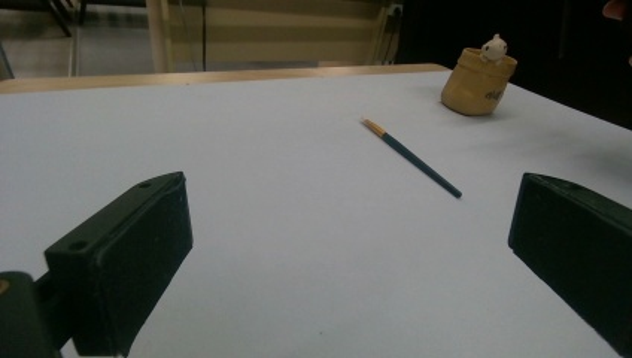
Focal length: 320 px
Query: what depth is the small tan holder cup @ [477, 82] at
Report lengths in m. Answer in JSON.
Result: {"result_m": 0.428}
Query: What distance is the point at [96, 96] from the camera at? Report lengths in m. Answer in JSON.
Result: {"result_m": 0.335}
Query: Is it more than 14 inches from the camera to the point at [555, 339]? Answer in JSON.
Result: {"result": false}
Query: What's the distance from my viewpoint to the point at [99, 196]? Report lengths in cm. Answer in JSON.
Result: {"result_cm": 22.1}
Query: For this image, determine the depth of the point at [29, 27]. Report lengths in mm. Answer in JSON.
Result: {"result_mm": 2615}
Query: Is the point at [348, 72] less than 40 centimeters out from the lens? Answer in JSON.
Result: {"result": false}
